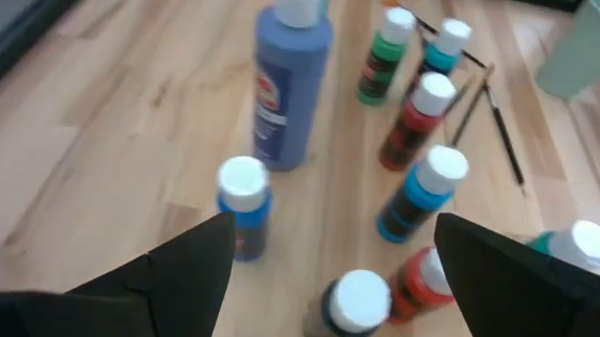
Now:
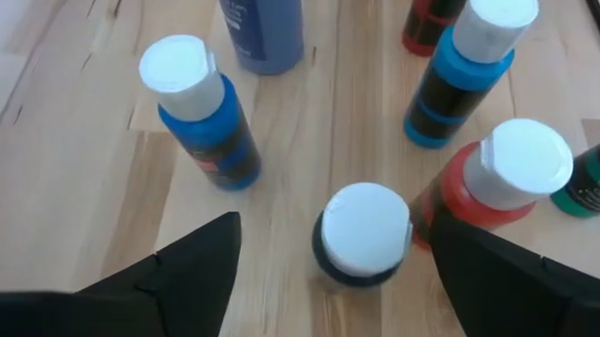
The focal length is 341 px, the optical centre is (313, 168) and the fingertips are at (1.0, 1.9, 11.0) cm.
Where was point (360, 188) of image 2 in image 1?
[360, 273]
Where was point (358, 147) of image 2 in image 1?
[342, 235]
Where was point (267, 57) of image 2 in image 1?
[280, 159]
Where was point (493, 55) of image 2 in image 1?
[441, 191]
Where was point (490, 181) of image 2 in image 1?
[437, 277]
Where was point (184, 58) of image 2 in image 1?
[248, 174]
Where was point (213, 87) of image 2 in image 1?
[262, 193]
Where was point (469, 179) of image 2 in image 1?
[423, 271]
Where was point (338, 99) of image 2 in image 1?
[329, 197]
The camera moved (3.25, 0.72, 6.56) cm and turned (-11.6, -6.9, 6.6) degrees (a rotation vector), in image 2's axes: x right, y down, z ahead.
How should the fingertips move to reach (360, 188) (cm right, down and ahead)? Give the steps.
In image 1: (360, 273)
Lens distortion: small
Without the rotation = (360, 273) rotated by (11.6, 6.9, -6.6) degrees = (408, 194)
Shift in x = 408 - 360 = 48 px
Pixels from centre = 408 - 313 = 95 px
Depth = (focal length × move right - pixels from centre × move ahead) / shift = (341 × 3.25 - 95 × 6.56) / 48 = (1108.25 - 623.2) / 48 = 485.05 / 48 = 10.1 cm
Right of the camera = (x - centre x) × depth / focal length = (360 - 313) × 10.1 / 341 = 1.4 cm
Down from the camera = (y - centre y) × depth / focal length = (188 - 168) × 10.1 / 341 = 0.6 cm
From the fingertips = (right, down, depth) - fingertips = (1.4, 0.6, 10.1) - (1.0, 1.9, 11.0) = (0.4, -1.3, -0.9) cm
Between the fingers? maybe
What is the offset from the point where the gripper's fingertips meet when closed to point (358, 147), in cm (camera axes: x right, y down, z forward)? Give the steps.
In image 1: (342, 235)
Lens distortion: small
Without the rotation = (342, 235) rotated by (11.6, 6.9, -6.6) degrees = (387, 160)
Shift in x = 387 - 358 = 29 px
Pixels from centre = 387 - 313 = 74 px
Depth = (focal length × move right - pixels from centre × move ahead) / shift = (341 × 3.25 - 74 × 6.56) / 29 = (1108.25 - 485.44) / 29 = 622.81 / 29 = 21.5 cm
Right of the camera = (x - centre x) × depth / focal length = (358 - 313) × 21.5 / 341 = 2.8 cm
Down from the camera = (y - centre y) × depth / focal length = (147 - 168) × 21.5 / 341 = -1.3 cm
From the fingertips = (right, down, depth) - fingertips = (2.8, -1.3, 21.5) - (1.0, 1.9, 11.0) = (1.8, -3.2, 10.5) cm
Between the fingers? no
